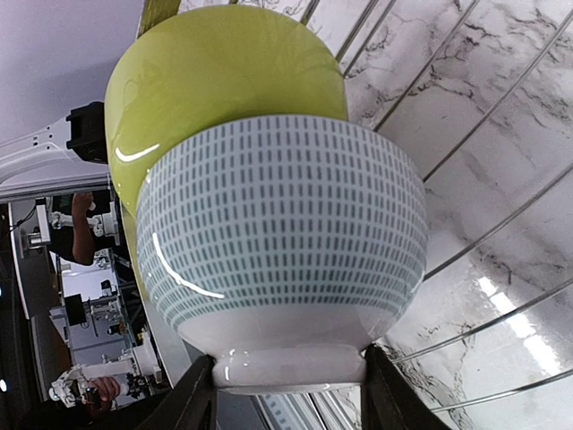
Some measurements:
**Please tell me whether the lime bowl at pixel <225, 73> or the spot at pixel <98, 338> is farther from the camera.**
the spot at pixel <98, 338>

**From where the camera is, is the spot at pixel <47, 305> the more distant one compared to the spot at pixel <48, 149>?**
yes

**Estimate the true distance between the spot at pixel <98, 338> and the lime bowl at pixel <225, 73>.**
3817 mm

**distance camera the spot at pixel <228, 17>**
86 mm

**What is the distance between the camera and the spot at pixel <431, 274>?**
135 mm

